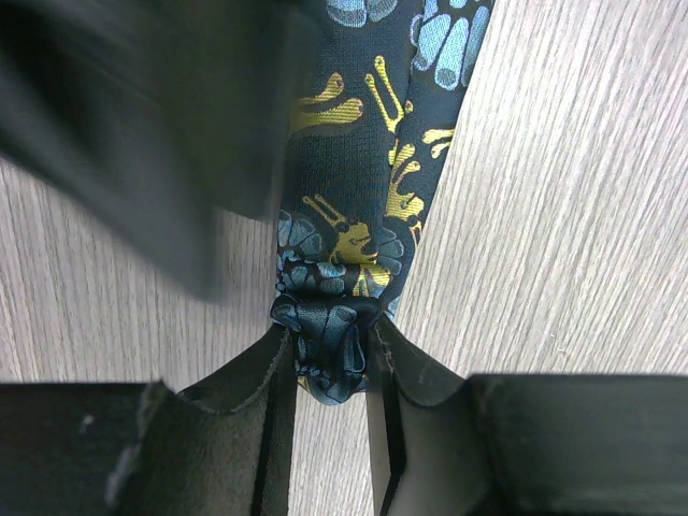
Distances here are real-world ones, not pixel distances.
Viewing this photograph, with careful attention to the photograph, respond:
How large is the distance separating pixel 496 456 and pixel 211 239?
0.411 feet

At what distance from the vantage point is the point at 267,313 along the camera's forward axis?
0.514 ft

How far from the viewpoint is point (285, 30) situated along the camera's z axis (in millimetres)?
115

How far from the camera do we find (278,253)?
0.464 ft

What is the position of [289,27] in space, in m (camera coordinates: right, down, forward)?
(-0.015, -0.063, 0.114)

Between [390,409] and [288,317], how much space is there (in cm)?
5.7

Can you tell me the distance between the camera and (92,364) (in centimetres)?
16.3

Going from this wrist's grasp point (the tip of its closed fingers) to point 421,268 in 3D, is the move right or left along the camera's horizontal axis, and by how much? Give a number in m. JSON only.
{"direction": "right", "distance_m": 0.031}

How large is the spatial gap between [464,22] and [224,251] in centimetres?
10.2

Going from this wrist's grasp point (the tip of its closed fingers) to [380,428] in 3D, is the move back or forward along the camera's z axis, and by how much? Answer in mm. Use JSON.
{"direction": "back", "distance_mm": 56}

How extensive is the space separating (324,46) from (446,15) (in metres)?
0.03

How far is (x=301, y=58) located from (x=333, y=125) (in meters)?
0.02

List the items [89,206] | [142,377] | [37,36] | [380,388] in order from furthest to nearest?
[142,377] > [89,206] > [37,36] > [380,388]

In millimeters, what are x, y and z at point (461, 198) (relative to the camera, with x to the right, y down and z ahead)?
(39, -21, 142)

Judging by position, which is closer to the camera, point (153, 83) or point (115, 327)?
point (153, 83)

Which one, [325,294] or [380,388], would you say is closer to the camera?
[380,388]

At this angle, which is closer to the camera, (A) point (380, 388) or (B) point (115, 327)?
(A) point (380, 388)

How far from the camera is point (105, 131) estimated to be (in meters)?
0.13

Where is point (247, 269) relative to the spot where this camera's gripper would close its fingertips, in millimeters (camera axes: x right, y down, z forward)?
(-31, -15, 0)

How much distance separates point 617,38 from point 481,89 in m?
0.04

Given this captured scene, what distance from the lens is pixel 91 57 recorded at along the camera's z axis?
12.1 cm

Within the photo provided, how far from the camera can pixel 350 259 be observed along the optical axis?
139mm

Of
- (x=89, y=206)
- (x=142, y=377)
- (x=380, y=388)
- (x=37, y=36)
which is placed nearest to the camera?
(x=380, y=388)

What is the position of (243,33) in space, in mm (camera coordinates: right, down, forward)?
(-29, -64, 119)

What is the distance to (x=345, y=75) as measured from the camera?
0.381 feet

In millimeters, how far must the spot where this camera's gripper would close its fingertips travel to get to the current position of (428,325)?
38

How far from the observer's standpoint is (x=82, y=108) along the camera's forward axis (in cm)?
12.7
